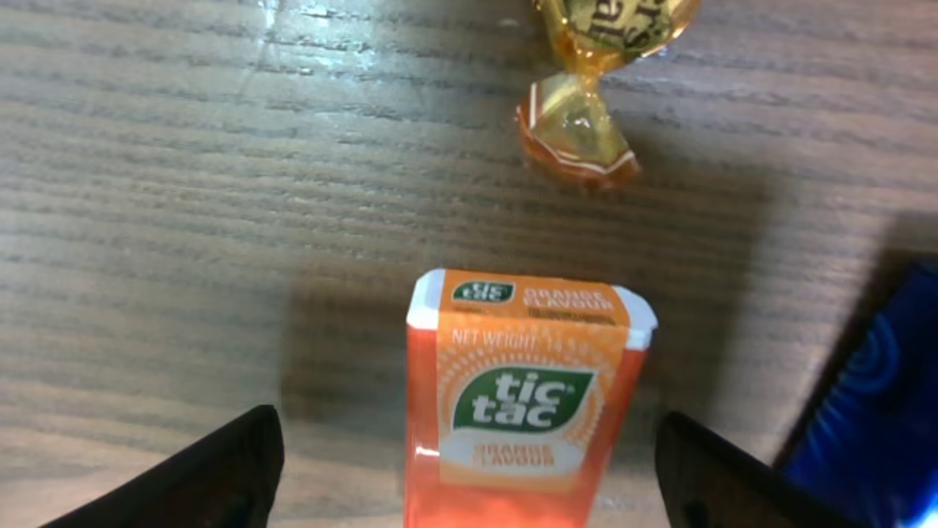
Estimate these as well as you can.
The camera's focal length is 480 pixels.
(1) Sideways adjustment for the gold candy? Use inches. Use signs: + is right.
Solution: 0.7
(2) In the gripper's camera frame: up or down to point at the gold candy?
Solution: up
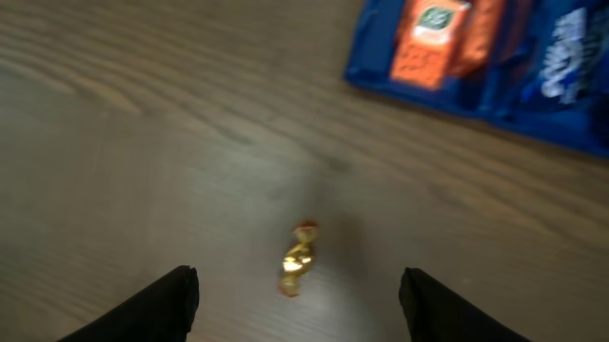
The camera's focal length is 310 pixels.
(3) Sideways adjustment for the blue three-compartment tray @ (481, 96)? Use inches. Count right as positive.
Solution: 4.5
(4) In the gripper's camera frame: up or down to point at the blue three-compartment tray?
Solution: up
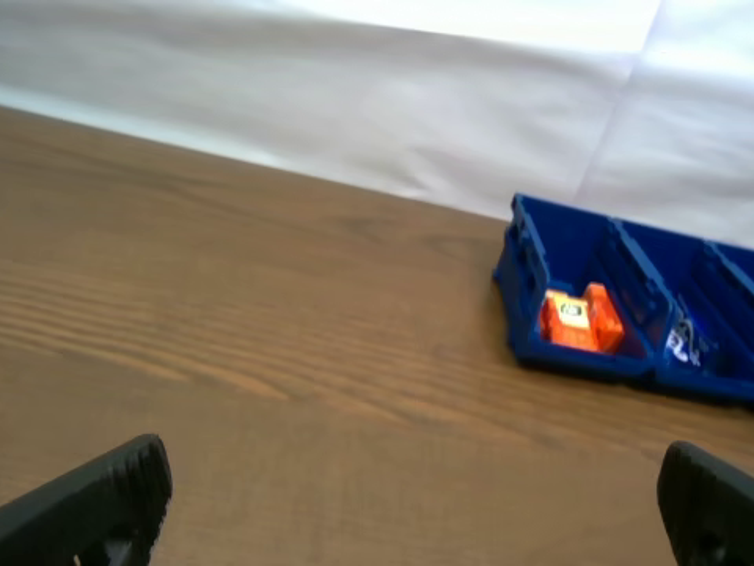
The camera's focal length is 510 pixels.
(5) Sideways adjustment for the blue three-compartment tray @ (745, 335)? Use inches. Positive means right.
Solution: 10.2
